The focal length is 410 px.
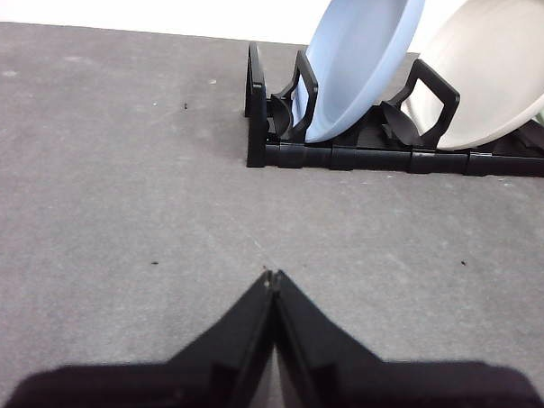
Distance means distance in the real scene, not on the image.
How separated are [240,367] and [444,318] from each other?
221 millimetres

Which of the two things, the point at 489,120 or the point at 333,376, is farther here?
the point at 489,120

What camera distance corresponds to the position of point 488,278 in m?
0.290

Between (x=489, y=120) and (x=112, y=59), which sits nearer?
(x=489, y=120)

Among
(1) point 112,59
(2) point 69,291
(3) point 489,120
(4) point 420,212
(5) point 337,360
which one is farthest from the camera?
(1) point 112,59

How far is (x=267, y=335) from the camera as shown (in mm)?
105

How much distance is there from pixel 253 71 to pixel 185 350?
12.21 inches

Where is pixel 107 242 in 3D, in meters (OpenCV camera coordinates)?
(-0.112, 0.026, 0.281)

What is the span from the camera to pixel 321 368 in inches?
2.56

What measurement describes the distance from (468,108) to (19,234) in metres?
0.408

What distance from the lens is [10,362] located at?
0.208 metres

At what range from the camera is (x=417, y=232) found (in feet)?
1.069

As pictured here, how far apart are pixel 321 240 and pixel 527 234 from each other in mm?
175

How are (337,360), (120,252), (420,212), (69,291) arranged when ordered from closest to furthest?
1. (337,360)
2. (69,291)
3. (120,252)
4. (420,212)

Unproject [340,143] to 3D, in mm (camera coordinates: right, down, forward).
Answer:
(65, -57, 383)

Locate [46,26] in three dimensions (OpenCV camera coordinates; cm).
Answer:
(-35.0, -27.6, 63.8)

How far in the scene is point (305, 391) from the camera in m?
0.077

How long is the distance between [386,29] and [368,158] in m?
0.113

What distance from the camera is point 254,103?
34.5 cm

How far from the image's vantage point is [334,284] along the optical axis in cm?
27.3

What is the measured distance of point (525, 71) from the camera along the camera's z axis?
37.5cm

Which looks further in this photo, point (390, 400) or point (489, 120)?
point (489, 120)

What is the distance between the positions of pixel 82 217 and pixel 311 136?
20.0 cm
